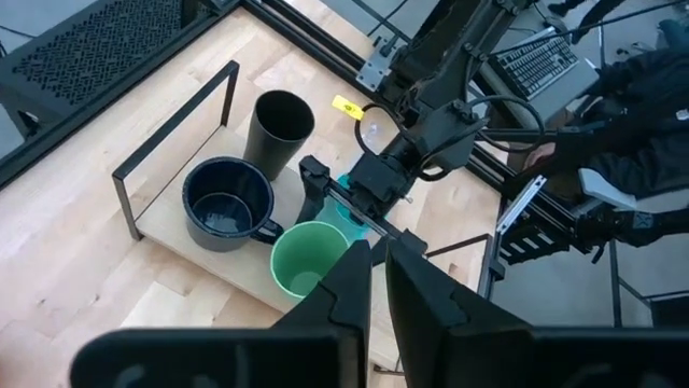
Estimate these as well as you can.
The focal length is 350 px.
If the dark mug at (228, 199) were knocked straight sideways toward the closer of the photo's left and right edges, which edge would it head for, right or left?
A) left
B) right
A
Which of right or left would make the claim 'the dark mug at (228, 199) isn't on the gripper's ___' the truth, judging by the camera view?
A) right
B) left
A
